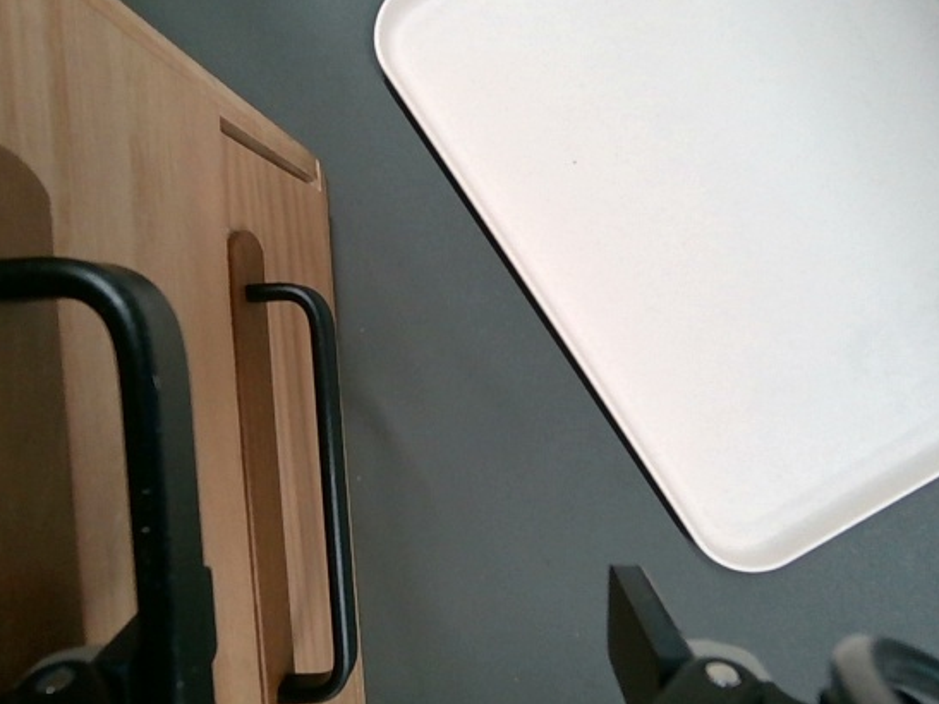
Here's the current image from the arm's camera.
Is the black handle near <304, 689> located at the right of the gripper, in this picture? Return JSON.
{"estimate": false}
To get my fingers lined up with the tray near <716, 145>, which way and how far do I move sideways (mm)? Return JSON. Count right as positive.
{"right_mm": 154}
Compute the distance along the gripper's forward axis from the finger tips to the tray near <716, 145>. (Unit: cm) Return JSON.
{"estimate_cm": 22.1}
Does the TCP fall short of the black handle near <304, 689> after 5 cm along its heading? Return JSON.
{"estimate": true}
